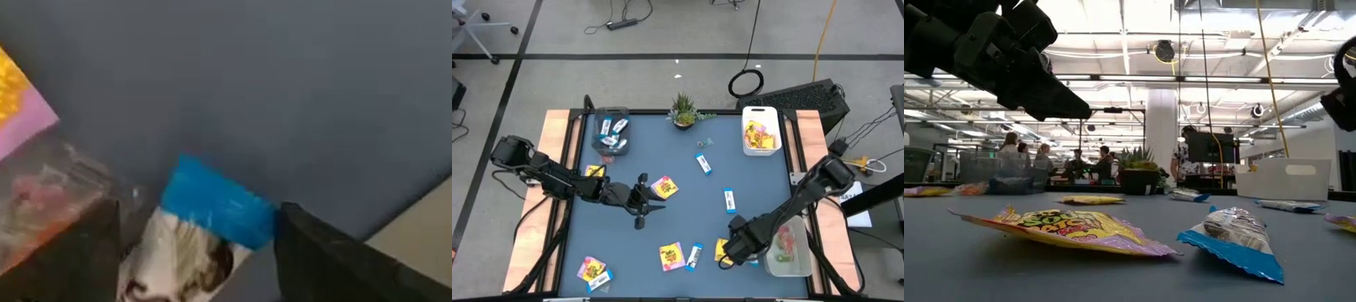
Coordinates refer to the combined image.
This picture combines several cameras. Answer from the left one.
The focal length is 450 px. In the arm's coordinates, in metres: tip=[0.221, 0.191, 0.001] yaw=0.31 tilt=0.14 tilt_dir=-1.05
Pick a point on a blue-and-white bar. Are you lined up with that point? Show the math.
Blue-and-white bar: at (178, 264)
Going straight down, the gripper lands at: (203, 217)
Error right in the image ≈ -0.007 m
Error up in the image ≈ -0.004 m
Image right, in the arm's axes = (cos(yaw), sin(yaw)) = (cos(0.31), sin(0.31)) = (0.952, 0.305)
Image up, in the arm's axes = (-sin(yaw), cos(yaw)) = (-0.305, 0.952)
Move = error right × image right + error up × image up = -0.007 × (0.952, 0.305) + (-0.004) × (-0.305, 0.952) = (-0.005, -0.006) m
New position = tip + move = (0.221, 0.191) + (-0.005, -0.006) = (0.216, 0.185) m
Distance to move = √((-0.005)² + (-0.006)²) = 0.008 m
Lined up (within 0.02 m)? 0.008 < 0.02, so yes
